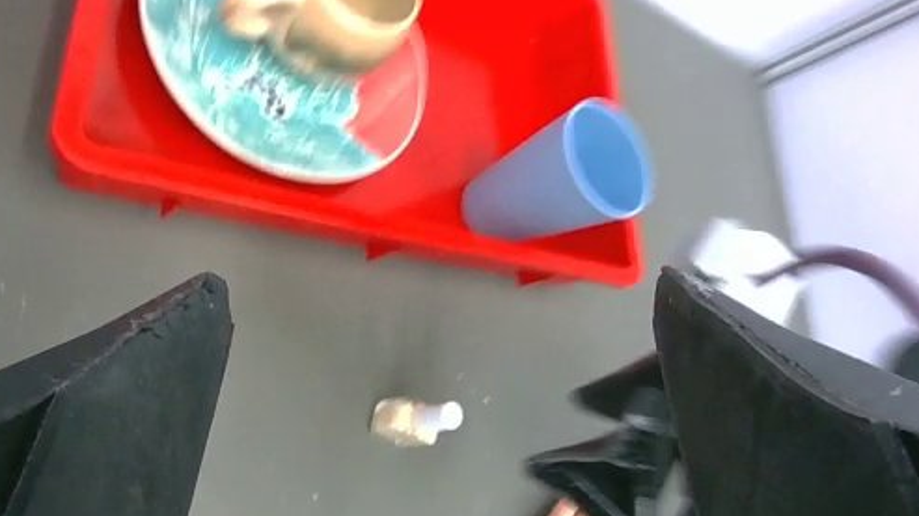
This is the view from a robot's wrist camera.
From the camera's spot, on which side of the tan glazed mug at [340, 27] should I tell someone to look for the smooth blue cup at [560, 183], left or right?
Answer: Right
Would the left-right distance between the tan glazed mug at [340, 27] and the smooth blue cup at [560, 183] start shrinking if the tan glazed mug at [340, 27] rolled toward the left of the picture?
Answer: No
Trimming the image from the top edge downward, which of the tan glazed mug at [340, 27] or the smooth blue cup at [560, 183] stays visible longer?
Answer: The smooth blue cup
